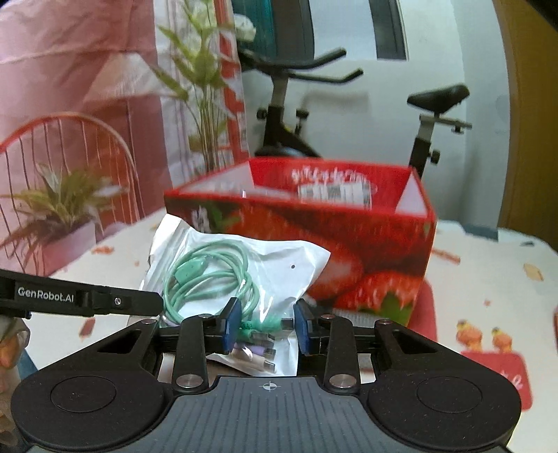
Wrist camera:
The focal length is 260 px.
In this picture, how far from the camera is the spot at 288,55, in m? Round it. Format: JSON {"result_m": 1.17}
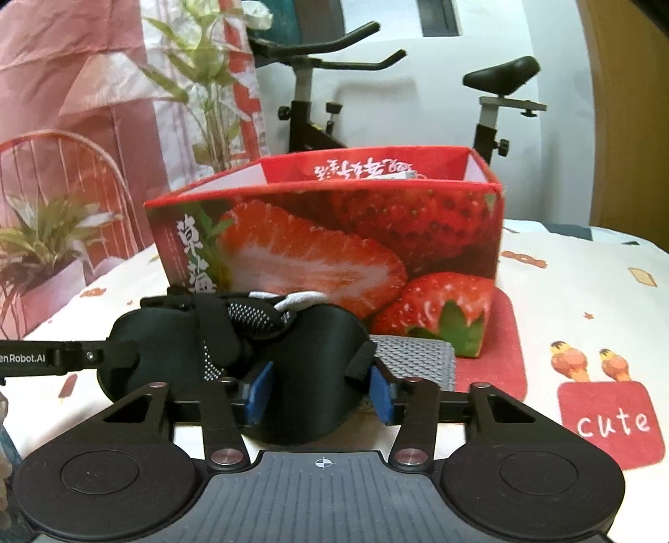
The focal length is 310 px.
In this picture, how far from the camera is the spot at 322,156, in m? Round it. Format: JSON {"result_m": 0.39}
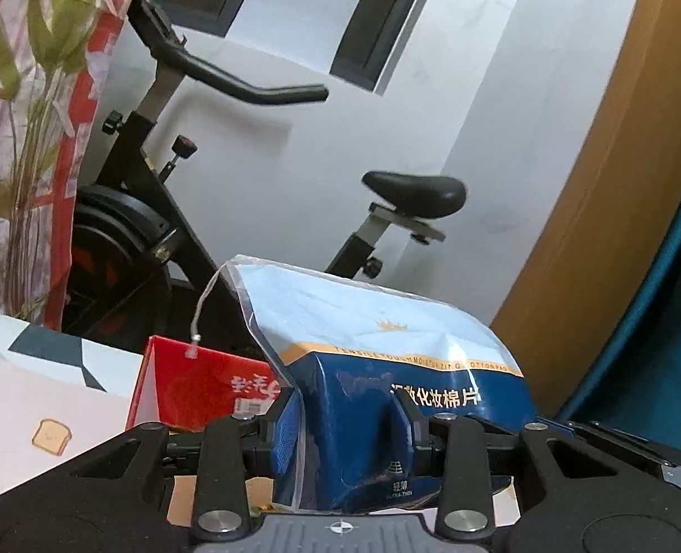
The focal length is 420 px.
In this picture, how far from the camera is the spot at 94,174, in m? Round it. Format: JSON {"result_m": 0.80}
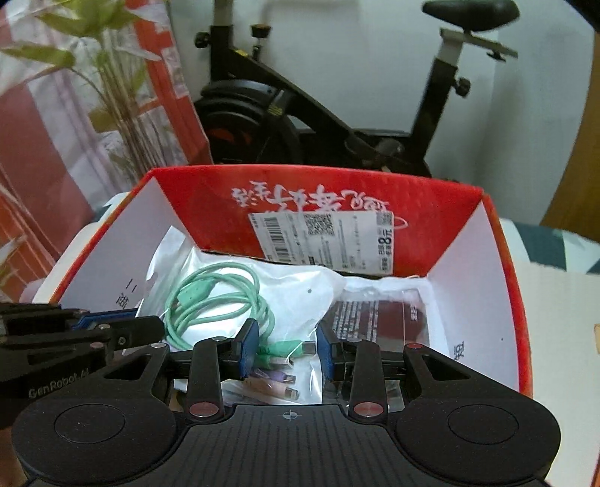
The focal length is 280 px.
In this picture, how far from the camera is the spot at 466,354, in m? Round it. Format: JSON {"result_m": 0.14}
